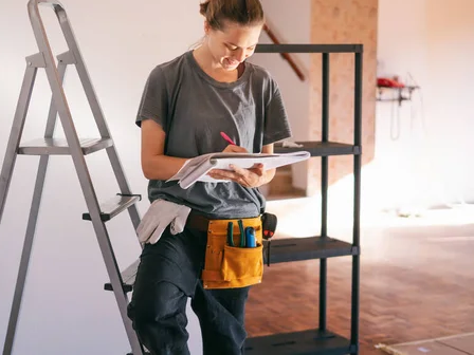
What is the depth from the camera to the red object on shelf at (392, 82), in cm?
783.2
